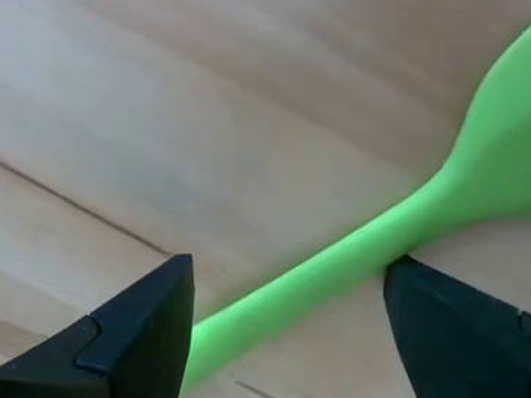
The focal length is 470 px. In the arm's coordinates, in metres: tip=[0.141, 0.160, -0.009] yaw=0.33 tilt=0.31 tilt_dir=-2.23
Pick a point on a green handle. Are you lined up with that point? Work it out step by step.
Green handle: at (349, 261)
Going straight down, the gripper lands at: (302, 277)
Offset right in the image ≈ 0.011 m
Offset up in the image ≈ 0.009 m
Image right, in the arm's axes = (cos(yaw), sin(yaw)) = (cos(0.33), sin(0.33)) = (0.946, 0.324)
Image up, in the arm's axes = (-sin(yaw), cos(yaw)) = (-0.324, 0.946)
Move = offset right · image right + offset up · image up = 0.011 · (0.946, 0.324) + 0.009 · (-0.324, 0.946) = (0.007, 0.012) m
Goal = tip + move = (0.141, 0.160) + (0.007, 0.012) = (0.148, 0.172) m
Length of the move = √(0.007² + 0.012²) = 0.014 m
Lined up (within 0.02 m)? 0.014 < 0.02, so yes
